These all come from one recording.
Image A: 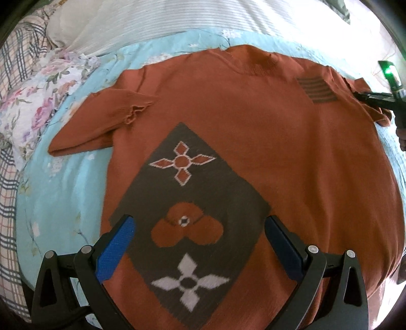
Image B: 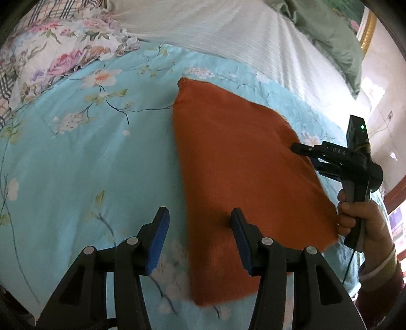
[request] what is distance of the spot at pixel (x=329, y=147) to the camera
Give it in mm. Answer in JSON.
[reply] {"value_mm": 175}
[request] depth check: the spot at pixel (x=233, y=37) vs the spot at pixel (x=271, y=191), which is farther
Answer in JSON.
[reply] {"value": "spot at pixel (x=233, y=37)"}
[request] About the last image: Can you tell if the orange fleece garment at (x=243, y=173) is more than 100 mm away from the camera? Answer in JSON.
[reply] {"value": true}
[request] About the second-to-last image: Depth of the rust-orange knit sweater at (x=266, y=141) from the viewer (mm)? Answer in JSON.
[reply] {"value_mm": 186}
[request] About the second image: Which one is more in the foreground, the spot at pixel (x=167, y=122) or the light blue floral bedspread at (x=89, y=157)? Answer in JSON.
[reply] {"value": "light blue floral bedspread at (x=89, y=157)"}
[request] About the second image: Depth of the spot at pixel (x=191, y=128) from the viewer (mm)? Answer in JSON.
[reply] {"value_mm": 190}
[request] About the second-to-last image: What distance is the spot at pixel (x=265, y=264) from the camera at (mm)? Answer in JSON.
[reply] {"value_mm": 118}
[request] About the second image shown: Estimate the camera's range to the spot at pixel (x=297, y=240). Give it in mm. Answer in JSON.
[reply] {"value_mm": 147}
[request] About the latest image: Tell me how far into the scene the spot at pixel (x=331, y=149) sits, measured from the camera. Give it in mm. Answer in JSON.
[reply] {"value_mm": 174}
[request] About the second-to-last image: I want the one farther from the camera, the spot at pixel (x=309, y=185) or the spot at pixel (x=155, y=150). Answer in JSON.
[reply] {"value": "spot at pixel (x=155, y=150)"}
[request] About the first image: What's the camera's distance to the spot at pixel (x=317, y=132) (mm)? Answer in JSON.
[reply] {"value_mm": 182}
